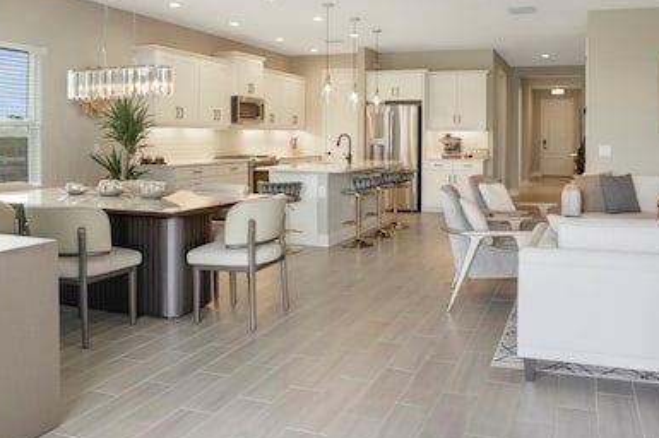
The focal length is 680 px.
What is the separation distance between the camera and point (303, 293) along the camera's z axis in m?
5.46

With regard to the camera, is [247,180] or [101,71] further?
[247,180]

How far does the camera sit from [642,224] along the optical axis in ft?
11.2

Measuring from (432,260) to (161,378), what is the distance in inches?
152

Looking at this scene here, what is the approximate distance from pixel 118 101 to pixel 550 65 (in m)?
9.58

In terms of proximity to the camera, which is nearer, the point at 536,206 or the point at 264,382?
the point at 264,382

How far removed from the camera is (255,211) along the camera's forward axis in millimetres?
4508

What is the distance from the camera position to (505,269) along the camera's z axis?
16.7 ft

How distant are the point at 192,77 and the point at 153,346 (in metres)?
5.19

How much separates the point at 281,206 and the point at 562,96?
660 inches

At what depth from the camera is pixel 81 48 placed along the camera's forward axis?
7.25 meters

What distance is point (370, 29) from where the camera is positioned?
9.16 metres

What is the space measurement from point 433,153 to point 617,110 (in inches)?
163

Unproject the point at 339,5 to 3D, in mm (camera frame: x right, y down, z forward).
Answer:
(115, -2391, 7503)

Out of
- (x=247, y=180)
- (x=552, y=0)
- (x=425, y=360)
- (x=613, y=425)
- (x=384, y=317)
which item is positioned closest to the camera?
(x=613, y=425)

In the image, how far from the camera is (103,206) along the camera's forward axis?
472 cm

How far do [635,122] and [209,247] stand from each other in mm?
5432

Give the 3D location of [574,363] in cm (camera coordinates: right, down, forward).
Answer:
(128, 76, 359)

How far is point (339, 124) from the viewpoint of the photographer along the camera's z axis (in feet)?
38.0

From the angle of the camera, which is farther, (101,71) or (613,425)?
(101,71)

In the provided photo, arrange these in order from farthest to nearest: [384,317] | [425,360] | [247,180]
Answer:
[247,180] → [384,317] → [425,360]

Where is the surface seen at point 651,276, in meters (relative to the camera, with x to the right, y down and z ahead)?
(1.54, 0.27, 3.25)

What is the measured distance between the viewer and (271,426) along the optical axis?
3002 mm
